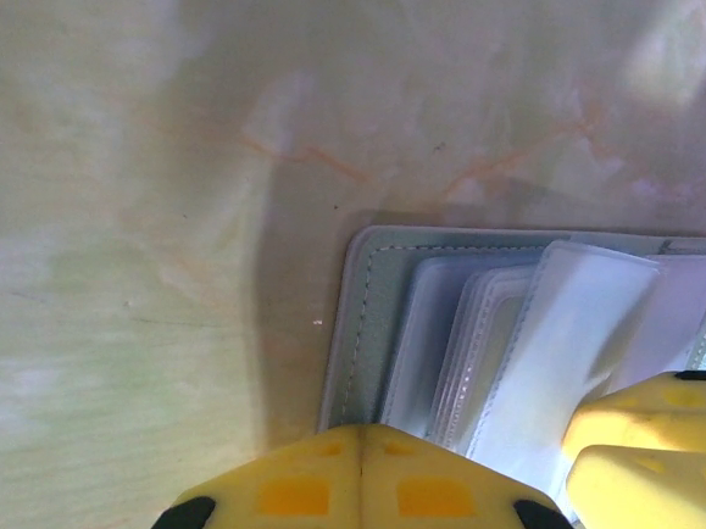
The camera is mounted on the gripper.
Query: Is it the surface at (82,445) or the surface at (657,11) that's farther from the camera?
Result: The surface at (657,11).
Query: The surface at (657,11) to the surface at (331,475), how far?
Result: 0.117 m.
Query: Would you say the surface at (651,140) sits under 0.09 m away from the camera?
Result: No.
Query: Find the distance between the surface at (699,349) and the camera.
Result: 0.173 m.
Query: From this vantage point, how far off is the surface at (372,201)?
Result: 0.080 m.
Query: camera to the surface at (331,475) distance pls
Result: 0.071 m.
